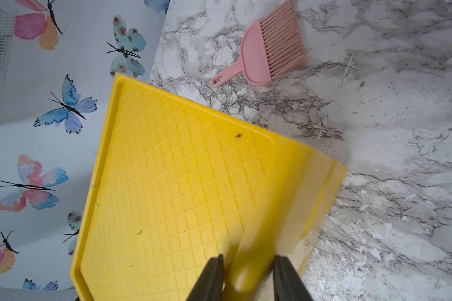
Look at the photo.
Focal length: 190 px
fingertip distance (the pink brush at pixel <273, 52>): 332 millimetres.
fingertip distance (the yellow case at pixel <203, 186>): 47 millimetres.
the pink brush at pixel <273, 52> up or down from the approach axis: Up.
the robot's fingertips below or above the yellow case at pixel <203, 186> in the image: Below.
